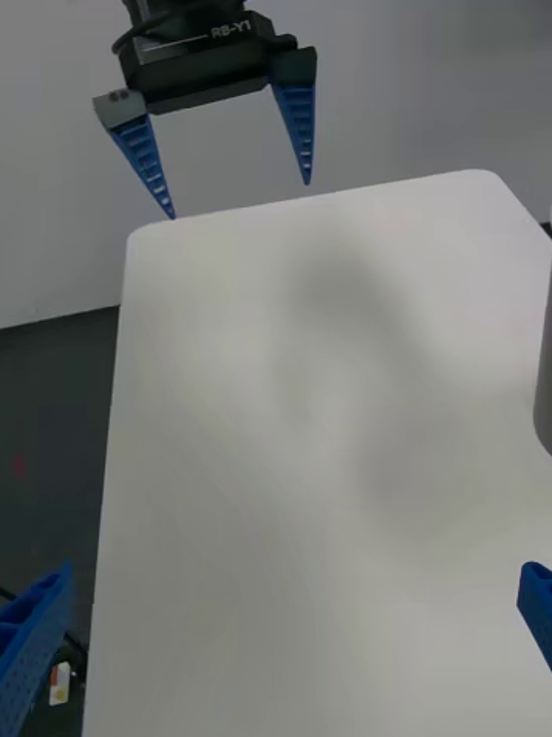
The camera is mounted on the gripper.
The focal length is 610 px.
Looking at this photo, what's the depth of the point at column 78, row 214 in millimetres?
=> The camera is 1808 mm from the point at column 78, row 214.
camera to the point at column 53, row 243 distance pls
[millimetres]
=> The point at column 53, row 243 sits about 1852 mm away.
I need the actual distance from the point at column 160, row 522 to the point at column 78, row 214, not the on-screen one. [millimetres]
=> ~1447 mm
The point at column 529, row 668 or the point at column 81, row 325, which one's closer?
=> The point at column 529, row 668 sits closer.
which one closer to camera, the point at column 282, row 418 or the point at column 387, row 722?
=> The point at column 387, row 722, it seems.
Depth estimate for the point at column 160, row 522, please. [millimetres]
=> That's 569 mm.
